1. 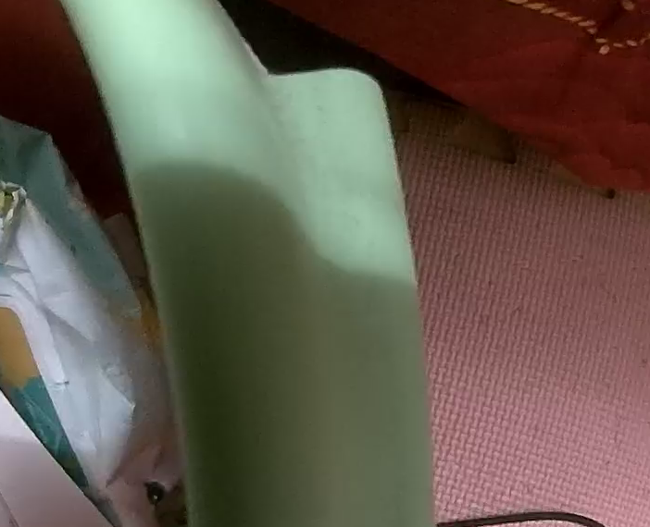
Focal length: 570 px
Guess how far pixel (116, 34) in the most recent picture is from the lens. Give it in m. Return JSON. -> {"value_m": 0.052}
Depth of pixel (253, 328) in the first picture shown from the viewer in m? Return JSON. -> {"value_m": 0.052}
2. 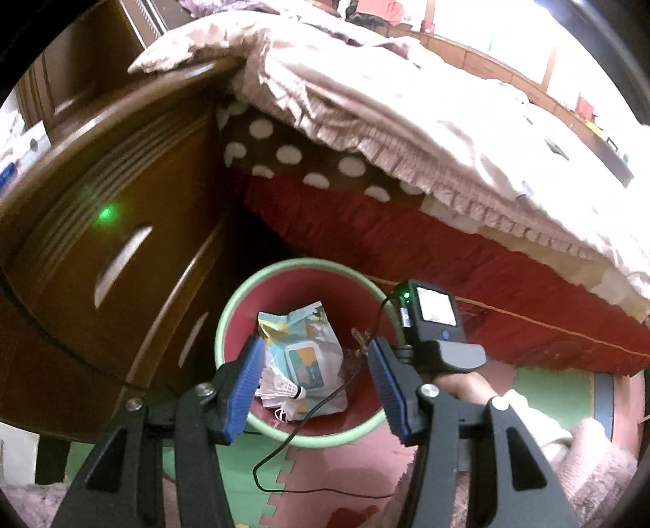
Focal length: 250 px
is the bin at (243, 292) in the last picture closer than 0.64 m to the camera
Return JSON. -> {"value": true}
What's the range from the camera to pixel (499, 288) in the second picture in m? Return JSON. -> {"value_m": 0.353}
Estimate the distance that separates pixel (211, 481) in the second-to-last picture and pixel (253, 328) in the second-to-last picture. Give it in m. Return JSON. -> {"value_m": 0.015}
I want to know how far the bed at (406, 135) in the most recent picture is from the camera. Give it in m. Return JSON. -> {"value_m": 0.220}
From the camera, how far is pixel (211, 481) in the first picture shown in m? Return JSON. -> {"value_m": 0.048}
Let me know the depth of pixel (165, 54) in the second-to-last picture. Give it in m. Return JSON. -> {"value_m": 0.052}
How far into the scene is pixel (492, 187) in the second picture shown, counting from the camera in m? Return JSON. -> {"value_m": 0.220}
